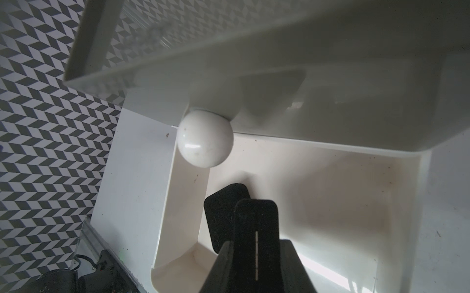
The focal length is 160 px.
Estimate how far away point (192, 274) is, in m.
0.190
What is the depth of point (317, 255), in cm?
14.7
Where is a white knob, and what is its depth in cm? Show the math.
Pixel: (204, 135)
Opposite edges: (177, 132), (232, 146)
Apparent span = √((232 - 177)² + (146 - 132)²) = 57 px
Real span ≈ 2.7 cm
Depth = focal length × real span / apparent span = 160 × 2.7 / 57 = 7.6 cm
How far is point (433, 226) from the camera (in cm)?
16.1
